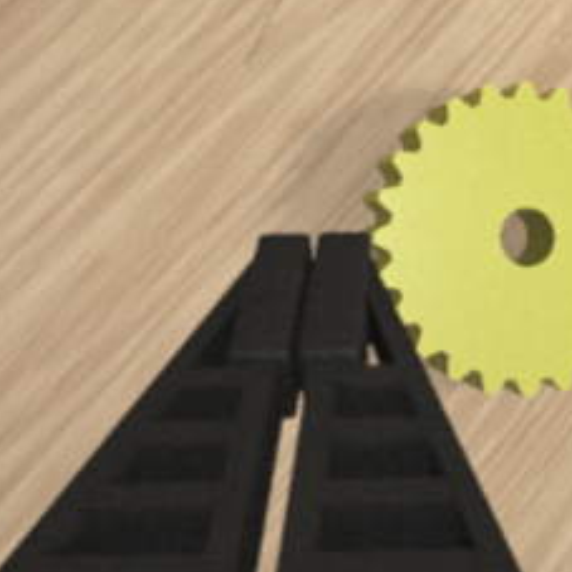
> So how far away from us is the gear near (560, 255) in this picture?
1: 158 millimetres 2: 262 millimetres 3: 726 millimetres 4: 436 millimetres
1
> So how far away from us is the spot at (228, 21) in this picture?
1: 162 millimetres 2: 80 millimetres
1
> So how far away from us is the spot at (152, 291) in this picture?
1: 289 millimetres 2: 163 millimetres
2
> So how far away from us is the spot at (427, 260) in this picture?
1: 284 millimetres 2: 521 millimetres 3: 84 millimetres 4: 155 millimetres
4
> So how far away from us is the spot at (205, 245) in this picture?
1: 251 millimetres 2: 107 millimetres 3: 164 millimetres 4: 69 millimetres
3
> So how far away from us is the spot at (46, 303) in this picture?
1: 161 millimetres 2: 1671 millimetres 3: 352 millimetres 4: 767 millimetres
1
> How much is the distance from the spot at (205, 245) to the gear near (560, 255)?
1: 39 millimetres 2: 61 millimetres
2
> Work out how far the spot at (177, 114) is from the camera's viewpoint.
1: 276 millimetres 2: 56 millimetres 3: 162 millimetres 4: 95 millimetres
3
